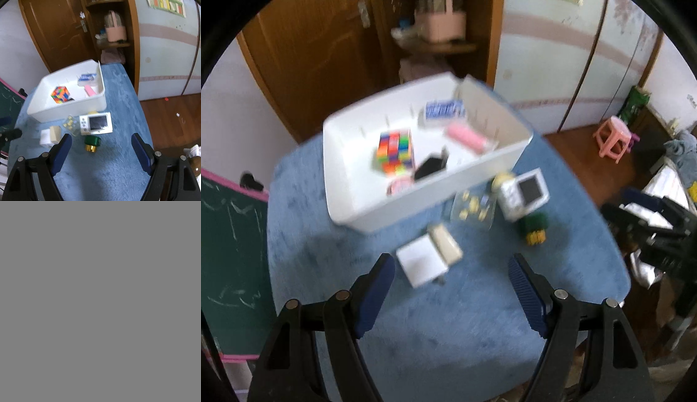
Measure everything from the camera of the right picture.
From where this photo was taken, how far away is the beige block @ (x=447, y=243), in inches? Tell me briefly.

Relative to the camera, the beige block @ (x=447, y=243) sits at a depth of 9.6 inches.

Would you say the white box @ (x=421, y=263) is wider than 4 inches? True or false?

False.

